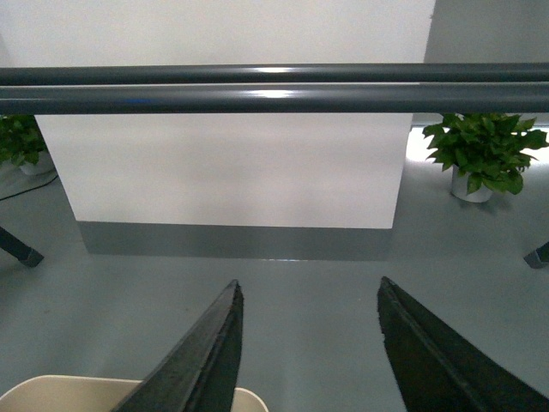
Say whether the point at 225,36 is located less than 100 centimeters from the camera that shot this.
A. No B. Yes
B. Yes
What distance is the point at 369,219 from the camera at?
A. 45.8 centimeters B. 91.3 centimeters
B. 91.3 centimeters
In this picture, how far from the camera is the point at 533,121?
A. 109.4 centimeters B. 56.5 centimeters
A. 109.4 centimeters
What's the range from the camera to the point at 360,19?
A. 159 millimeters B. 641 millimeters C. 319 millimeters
B. 641 millimeters
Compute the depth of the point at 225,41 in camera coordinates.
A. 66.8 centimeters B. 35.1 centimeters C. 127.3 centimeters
A. 66.8 centimeters
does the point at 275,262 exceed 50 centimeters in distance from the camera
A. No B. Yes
B. Yes
